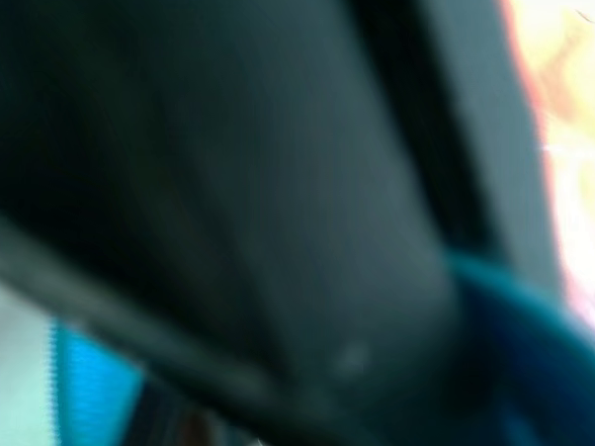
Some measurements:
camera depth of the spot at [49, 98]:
0.048 m
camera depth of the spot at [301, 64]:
0.046 m
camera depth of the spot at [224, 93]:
0.039 m
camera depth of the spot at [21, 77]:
0.049 m
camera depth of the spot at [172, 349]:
0.044 m
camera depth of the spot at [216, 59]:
0.046 m
